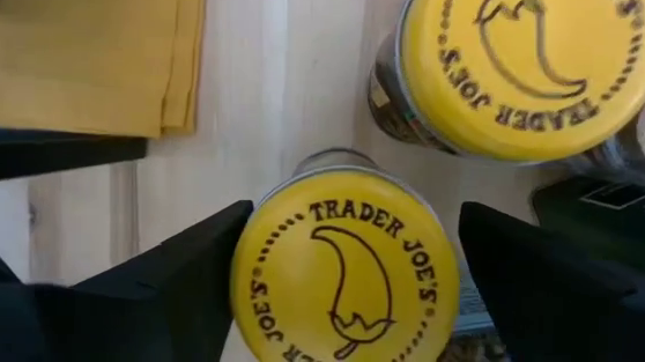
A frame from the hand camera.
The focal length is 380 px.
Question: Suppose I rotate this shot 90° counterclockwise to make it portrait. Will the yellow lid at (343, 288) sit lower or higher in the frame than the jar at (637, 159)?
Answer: Lower.

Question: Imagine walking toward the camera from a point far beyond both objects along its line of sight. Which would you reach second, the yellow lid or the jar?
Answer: The yellow lid.

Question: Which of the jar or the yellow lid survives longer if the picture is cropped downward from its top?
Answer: The yellow lid.

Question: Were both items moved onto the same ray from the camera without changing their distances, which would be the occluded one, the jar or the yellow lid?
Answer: The jar.

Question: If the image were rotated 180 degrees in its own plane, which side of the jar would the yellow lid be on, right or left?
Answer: Right.

